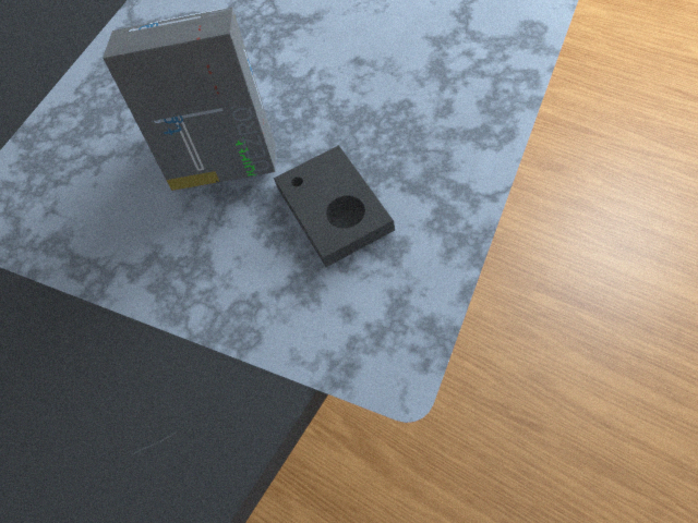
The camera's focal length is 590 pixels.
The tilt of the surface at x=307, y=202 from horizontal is 0 deg.
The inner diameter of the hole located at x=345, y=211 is 2.8cm.
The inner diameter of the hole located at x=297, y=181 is 0.9cm.
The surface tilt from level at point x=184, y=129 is 79 deg.
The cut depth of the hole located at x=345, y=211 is 1.2cm.
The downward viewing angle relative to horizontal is 59 deg.
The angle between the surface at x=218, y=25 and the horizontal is 11 deg.
